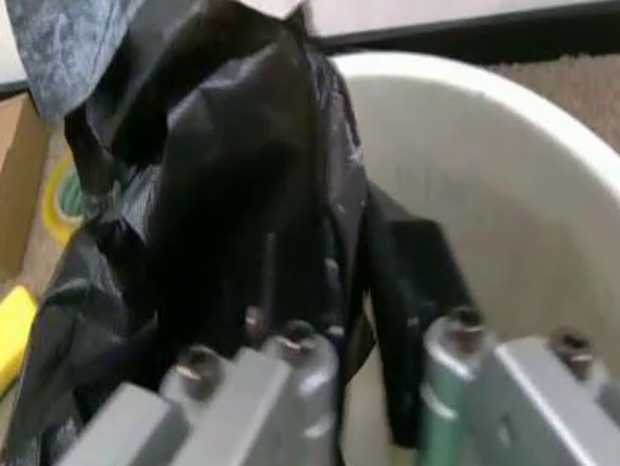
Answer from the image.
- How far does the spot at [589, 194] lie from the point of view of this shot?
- Around 8.1 in.
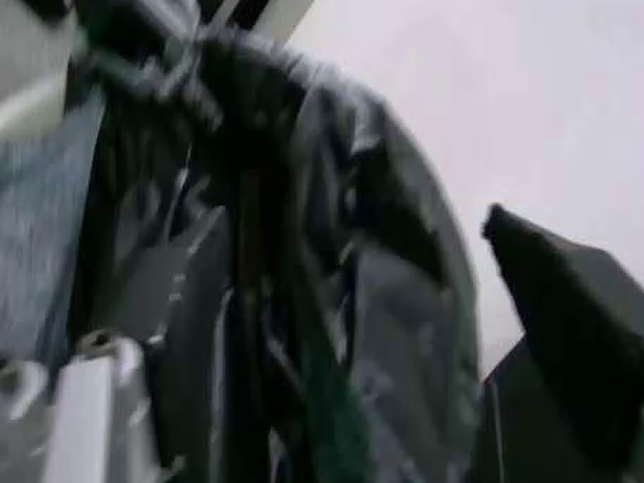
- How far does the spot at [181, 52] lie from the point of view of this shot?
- Around 9.5 in.
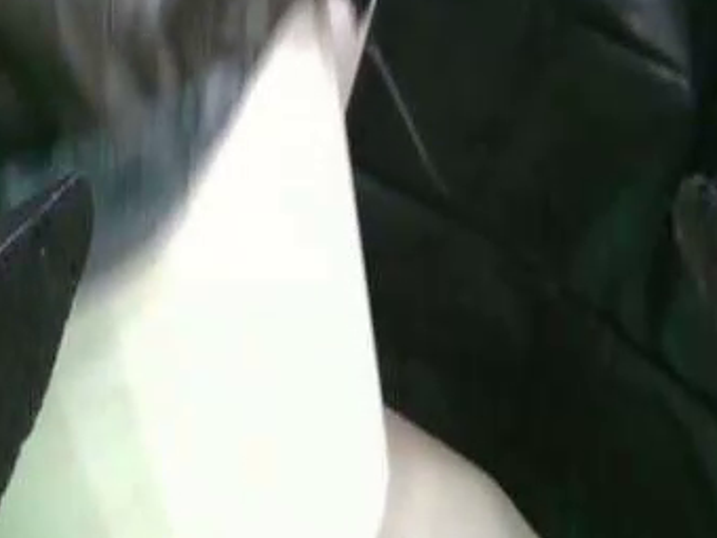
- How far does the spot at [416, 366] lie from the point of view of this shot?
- Around 19.1 in.
